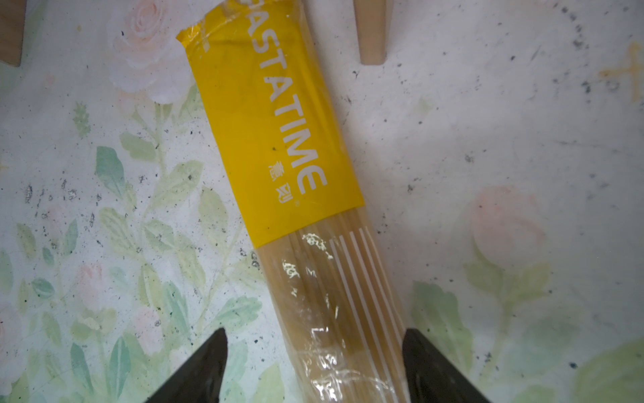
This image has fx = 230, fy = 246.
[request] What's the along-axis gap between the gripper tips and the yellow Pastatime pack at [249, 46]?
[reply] 0.104 m
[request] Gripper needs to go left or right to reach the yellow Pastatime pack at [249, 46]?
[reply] Left
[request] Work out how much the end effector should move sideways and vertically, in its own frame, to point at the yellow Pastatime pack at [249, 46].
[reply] Left by 0.038 m, then up by 0.110 m
